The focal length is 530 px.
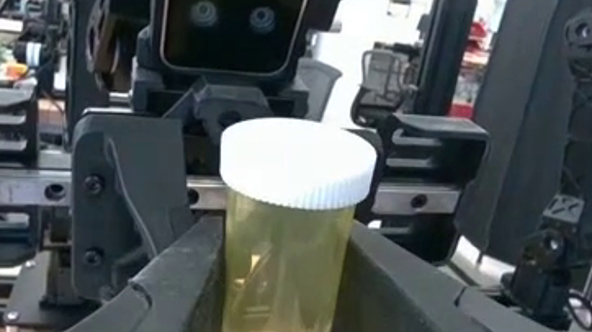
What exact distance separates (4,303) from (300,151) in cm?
54.7

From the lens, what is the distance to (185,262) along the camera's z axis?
8.1 centimetres

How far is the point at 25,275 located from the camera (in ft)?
1.84

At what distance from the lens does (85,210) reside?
5.54 inches

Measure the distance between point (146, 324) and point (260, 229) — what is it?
0.03 metres

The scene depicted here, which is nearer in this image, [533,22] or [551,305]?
[551,305]

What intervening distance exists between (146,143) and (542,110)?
2871mm

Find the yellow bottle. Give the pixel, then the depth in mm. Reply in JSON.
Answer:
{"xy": [288, 283], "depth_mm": 92}

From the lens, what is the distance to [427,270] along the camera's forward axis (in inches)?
3.31

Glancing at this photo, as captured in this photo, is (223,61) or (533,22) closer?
(223,61)

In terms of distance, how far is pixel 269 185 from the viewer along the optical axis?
3.37 inches

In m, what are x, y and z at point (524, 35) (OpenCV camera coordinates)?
(1.171, -0.681, 2.861)

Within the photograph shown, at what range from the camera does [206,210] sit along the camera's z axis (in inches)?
6.62

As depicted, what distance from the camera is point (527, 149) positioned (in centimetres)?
275.8

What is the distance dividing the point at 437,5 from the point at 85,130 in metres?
0.49

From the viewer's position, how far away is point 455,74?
1.867 ft

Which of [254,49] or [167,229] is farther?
[254,49]

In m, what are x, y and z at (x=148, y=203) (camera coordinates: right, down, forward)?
(-0.037, 0.009, 0.128)
